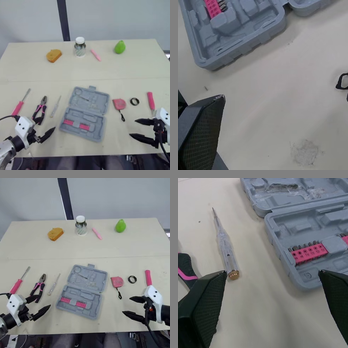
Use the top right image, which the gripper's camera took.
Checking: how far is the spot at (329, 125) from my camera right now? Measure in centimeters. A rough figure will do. Roughly 16 cm
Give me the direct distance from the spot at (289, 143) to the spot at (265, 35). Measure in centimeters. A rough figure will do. Roughly 12 cm
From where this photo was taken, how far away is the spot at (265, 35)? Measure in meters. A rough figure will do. Roughly 0.20 m
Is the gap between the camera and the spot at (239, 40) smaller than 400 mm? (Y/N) Y
